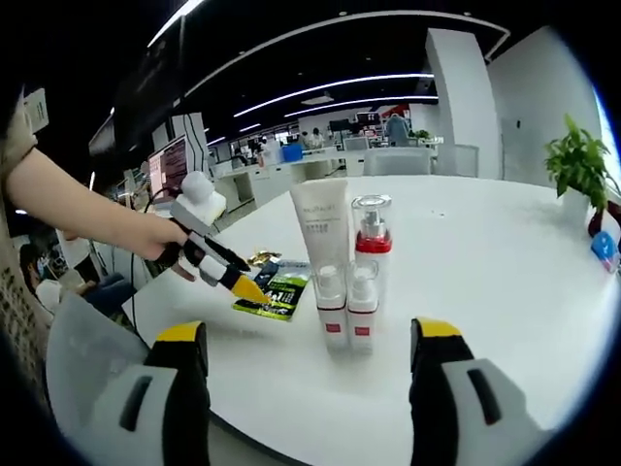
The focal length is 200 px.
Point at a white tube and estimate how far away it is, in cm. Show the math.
Location: (320, 203)
Edge pixels: (301, 226), (348, 223)
Apparent size = √((348 - 301)² + (226 - 223)²) = 47 px
Actual size ≈ 4.9 cm
Distance from the camera = focal length × actual size / apparent size = 200 × 4.9 / 47 = 20.9 cm
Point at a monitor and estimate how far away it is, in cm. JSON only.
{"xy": [167, 164], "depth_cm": 58.6}
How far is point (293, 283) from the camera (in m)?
0.35
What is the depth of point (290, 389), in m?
0.18
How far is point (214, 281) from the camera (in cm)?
24.3
